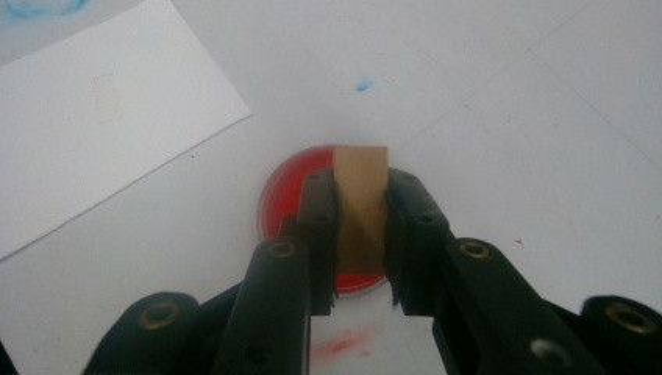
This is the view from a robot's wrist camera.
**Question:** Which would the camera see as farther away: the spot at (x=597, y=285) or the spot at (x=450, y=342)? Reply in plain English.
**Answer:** The spot at (x=597, y=285) is the farther one.

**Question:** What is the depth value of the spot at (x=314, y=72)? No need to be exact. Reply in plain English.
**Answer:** 21cm from the camera.

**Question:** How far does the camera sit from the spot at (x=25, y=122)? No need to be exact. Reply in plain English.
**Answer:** The depth is 19cm.

